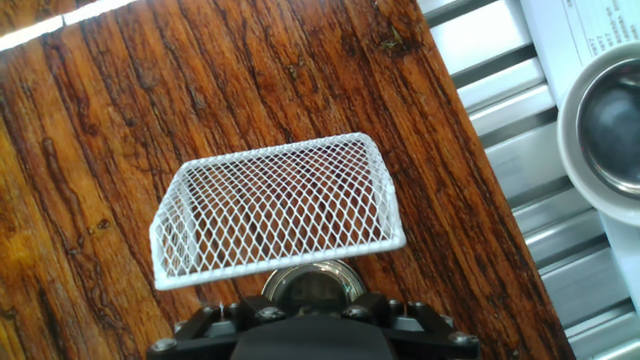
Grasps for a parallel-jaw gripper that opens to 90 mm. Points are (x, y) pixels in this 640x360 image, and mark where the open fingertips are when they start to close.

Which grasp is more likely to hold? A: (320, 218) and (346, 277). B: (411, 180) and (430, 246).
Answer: A

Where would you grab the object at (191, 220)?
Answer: [[242, 297], [274, 223]]

